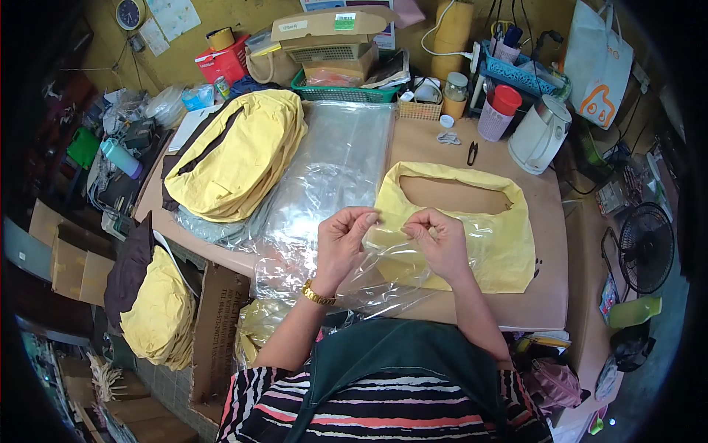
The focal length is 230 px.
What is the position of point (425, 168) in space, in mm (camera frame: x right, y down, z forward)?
(168, -127, 479)

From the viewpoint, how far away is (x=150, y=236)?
0.56m

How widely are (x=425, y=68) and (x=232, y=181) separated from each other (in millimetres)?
681

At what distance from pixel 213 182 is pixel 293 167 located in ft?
0.67

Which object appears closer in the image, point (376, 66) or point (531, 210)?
point (531, 210)

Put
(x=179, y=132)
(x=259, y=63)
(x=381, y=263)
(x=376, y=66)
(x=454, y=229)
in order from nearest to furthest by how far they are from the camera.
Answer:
(x=454, y=229) → (x=381, y=263) → (x=259, y=63) → (x=376, y=66) → (x=179, y=132)

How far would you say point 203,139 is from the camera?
521 mm

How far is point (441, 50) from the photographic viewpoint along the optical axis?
0.49 metres

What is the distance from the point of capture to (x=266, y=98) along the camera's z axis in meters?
0.53

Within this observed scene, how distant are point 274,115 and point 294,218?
25.9 centimetres

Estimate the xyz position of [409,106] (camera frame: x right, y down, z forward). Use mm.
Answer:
(167, -338, 565)

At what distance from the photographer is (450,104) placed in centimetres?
55.2

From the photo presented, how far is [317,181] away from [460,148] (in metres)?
0.39

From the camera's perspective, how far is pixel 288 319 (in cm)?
31.9

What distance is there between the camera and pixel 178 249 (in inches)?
56.43

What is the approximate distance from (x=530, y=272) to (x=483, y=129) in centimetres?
41.6

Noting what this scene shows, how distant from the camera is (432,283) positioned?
16.26 inches

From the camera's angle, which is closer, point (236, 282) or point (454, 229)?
point (454, 229)

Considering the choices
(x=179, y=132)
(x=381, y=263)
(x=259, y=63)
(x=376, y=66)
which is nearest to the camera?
(x=381, y=263)

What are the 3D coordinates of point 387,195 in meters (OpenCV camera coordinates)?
(0.076, -0.061, 0.468)

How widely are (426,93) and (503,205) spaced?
15.62 inches

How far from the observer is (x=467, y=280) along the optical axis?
0.929ft
